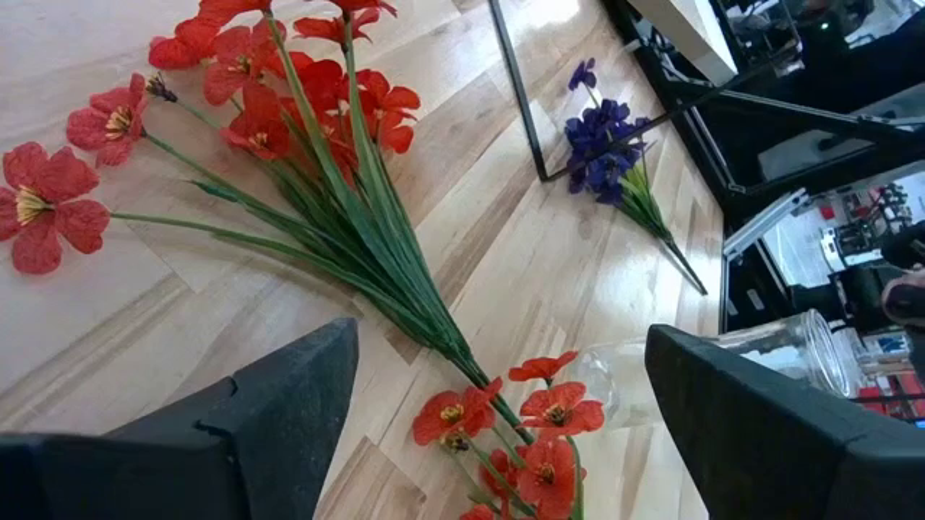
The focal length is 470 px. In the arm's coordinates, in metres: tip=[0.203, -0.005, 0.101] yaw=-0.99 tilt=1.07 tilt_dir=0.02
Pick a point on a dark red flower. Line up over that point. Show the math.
Dark red flower: pixel (104, 124)
Where the gripper would land: (289, 411)
Offset right in the image ≈ -0.088 m
Offset up in the image ≈ 0.085 m
Image right, in the arm's axes = (cos(yaw), sin(yaw)) = (cos(-0.99), sin(-0.99)) = (0.549, -0.836)
Image up, in the arm's axes = (-sin(yaw), cos(yaw)) = (0.836, 0.549)
Move = offset right · image right + offset up · image up = -0.088 · (0.549, -0.836) + 0.085 · (0.836, 0.549) = (0.023, 0.120) m
Goal = tip + move = (0.203, -0.005) + (0.023, 0.120) = (0.226, 0.115) m
Distance to move = √(0.023² + 0.120²) = 0.122 m
Lined up before the move (within 0.02 m)? 0.122 ≥ 0.02, so no
